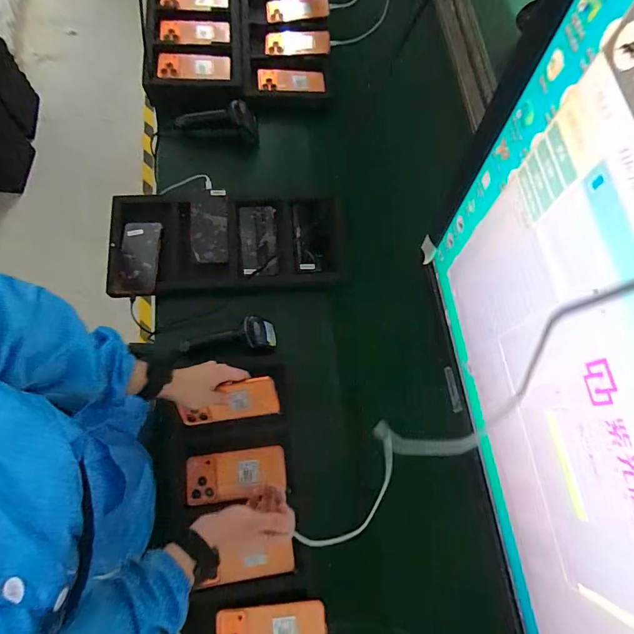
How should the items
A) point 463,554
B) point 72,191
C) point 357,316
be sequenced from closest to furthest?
point 463,554
point 357,316
point 72,191

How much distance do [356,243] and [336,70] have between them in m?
0.524

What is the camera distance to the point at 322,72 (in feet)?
3.427

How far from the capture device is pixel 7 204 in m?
1.648

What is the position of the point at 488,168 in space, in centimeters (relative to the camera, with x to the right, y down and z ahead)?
(10.4, -9.0, 23.8)

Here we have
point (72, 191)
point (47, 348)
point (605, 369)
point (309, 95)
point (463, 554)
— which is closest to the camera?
point (605, 369)

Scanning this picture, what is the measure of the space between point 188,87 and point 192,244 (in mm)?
399

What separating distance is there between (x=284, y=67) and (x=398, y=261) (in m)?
0.655

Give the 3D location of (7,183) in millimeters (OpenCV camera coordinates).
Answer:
(-1290, -556, 1634)

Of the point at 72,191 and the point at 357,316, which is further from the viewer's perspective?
the point at 72,191

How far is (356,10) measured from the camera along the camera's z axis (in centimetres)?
105.0

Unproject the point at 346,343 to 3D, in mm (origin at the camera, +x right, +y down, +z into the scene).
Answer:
(58, 52, 772)

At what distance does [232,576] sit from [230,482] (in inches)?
5.43

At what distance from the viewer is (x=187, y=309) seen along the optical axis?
78.5cm

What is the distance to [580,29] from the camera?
0.487 feet

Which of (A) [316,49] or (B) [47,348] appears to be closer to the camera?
(B) [47,348]

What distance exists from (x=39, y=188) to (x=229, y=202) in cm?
134.7

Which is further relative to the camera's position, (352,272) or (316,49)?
(316,49)

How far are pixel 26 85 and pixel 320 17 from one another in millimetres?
1253

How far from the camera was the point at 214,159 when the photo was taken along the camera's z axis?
102.9 cm

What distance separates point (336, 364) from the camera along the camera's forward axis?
744 millimetres

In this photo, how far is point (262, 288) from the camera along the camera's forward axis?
82.4cm

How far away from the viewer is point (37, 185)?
1698mm
